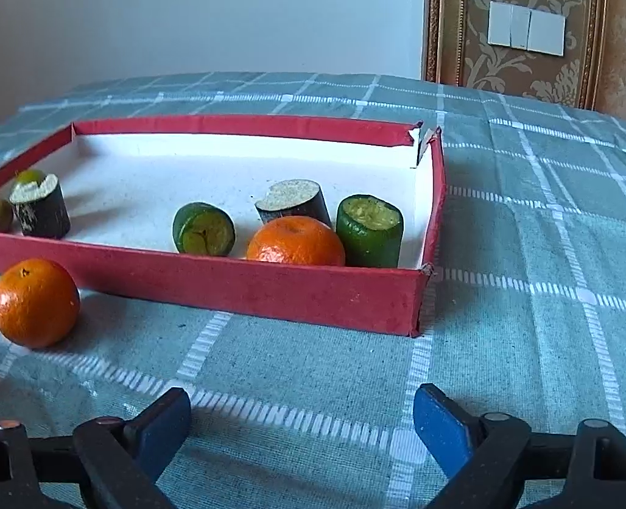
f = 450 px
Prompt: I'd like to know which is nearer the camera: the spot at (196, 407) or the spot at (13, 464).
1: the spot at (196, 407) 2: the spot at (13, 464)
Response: 2

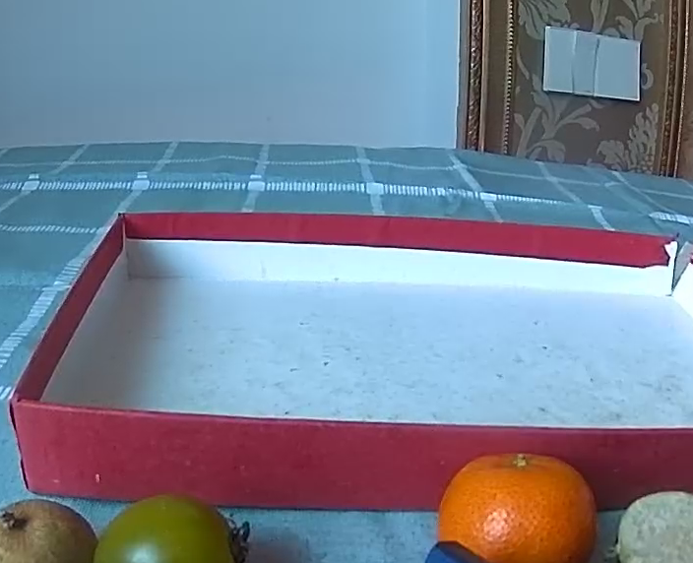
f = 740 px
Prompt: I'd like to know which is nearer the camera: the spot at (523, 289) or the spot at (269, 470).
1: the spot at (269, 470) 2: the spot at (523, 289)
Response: 1

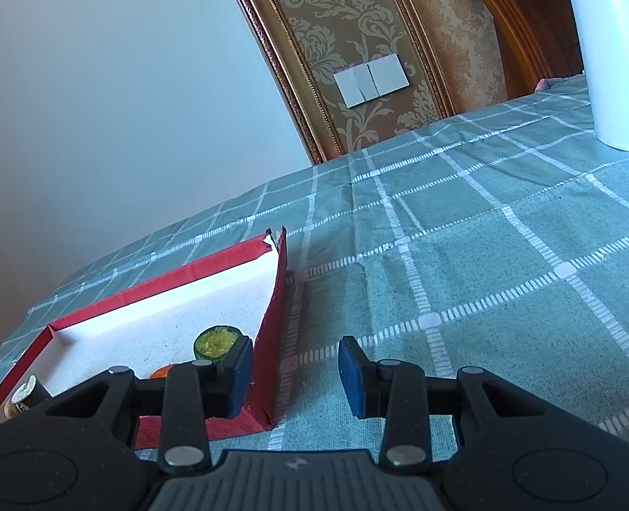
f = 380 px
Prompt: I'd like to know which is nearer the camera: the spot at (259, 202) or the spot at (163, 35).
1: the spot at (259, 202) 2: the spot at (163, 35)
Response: 1

